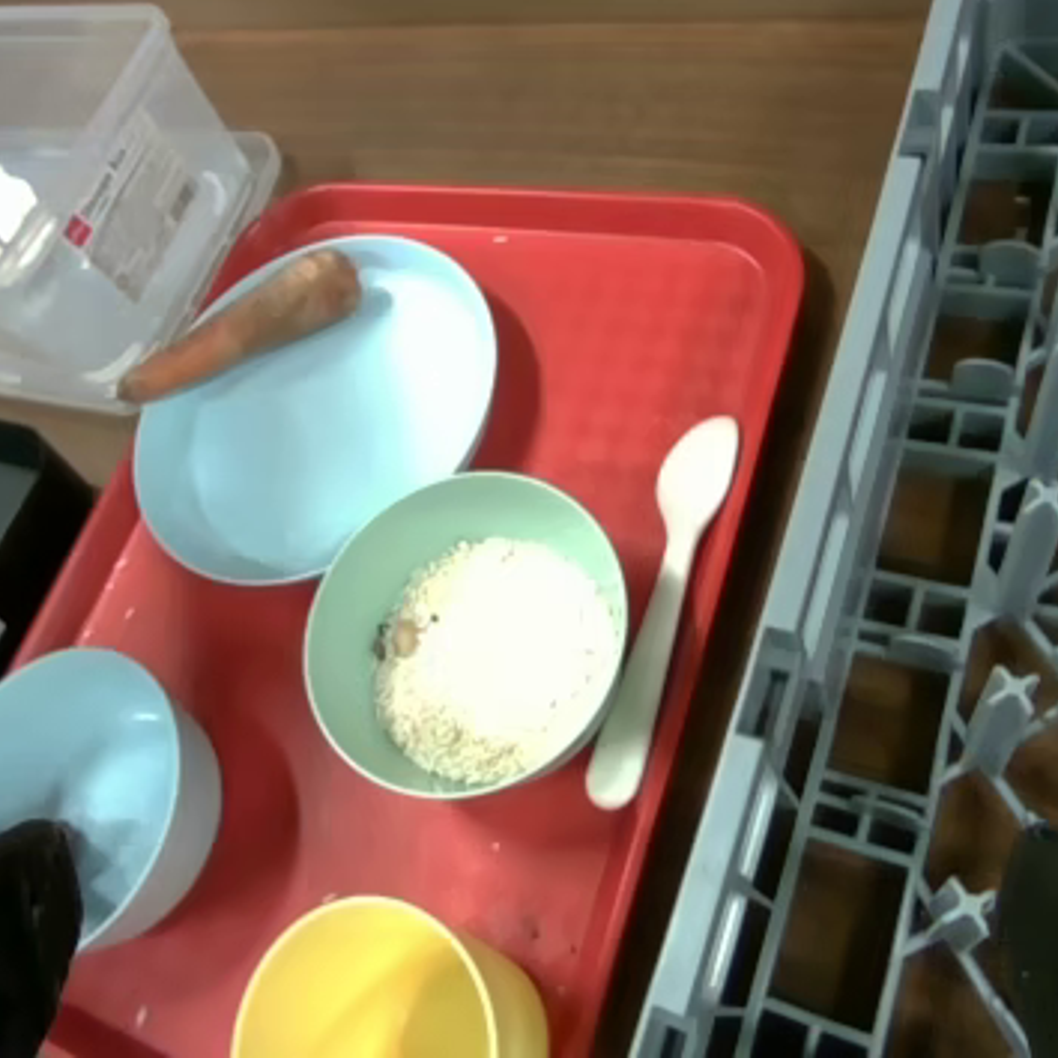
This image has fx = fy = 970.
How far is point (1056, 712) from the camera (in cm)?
29.0
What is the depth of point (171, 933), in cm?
36.8
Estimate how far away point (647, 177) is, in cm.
46.2
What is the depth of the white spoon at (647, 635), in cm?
37.3
